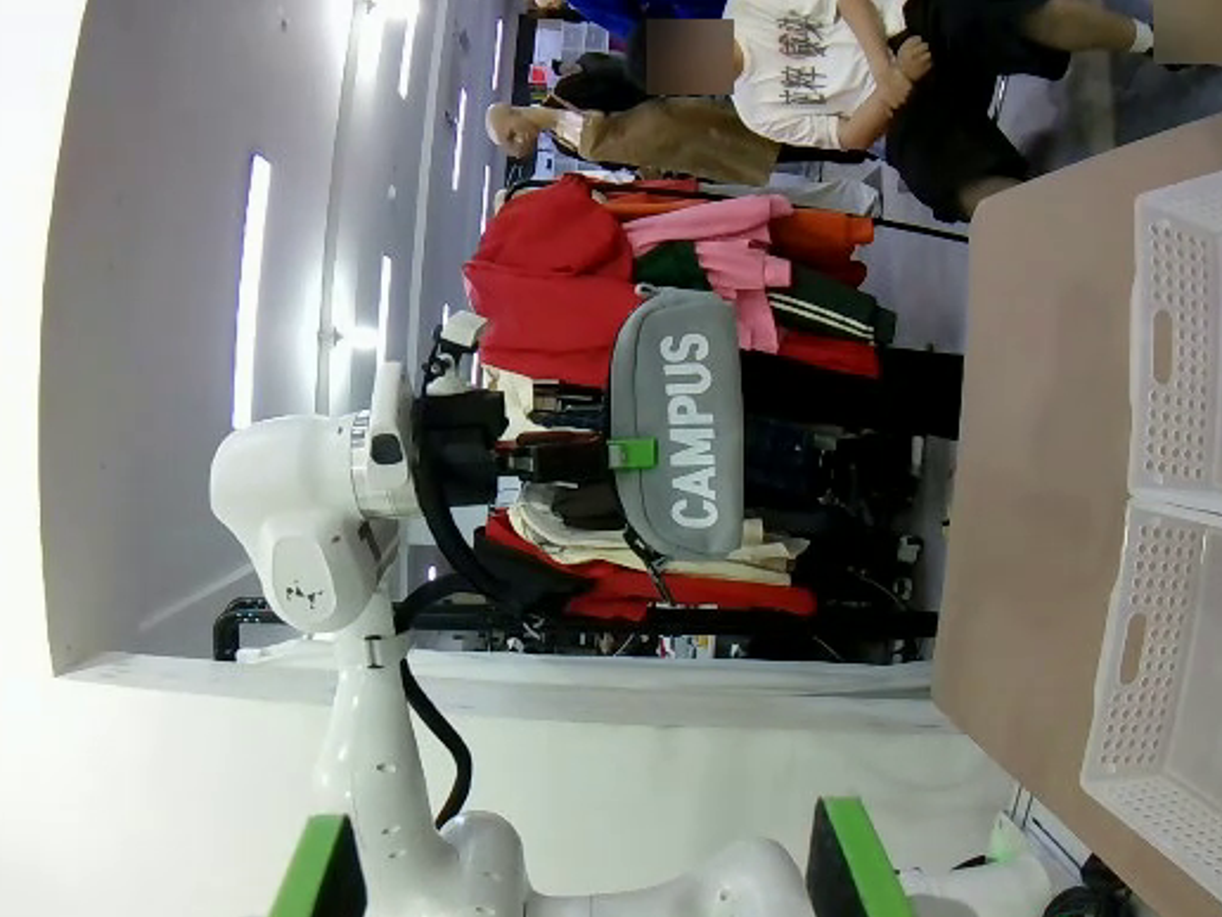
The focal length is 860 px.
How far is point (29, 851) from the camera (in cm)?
189.8
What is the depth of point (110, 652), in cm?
212.9
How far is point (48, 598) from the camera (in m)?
1.819
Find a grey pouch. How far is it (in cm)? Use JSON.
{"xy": [673, 380], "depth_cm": 63.2}
